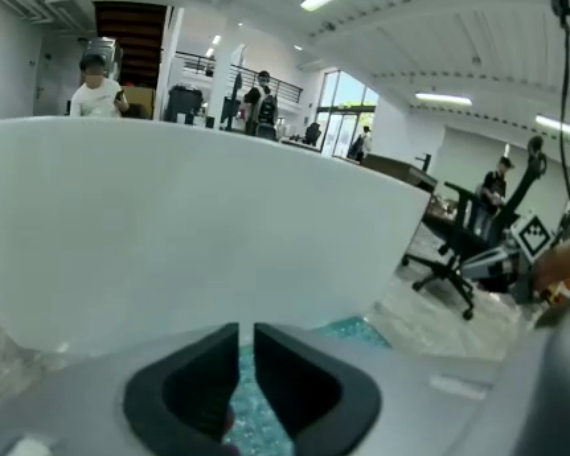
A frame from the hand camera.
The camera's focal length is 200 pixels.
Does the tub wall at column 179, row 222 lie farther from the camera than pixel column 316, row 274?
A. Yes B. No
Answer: B
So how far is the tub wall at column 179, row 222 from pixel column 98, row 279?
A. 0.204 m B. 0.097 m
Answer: A
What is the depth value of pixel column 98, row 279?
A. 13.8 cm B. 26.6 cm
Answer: B
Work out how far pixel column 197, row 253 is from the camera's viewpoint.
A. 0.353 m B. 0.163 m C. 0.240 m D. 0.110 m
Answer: A
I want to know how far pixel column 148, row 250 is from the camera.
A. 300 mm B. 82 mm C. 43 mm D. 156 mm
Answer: A
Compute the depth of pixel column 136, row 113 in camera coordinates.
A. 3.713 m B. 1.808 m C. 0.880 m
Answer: B
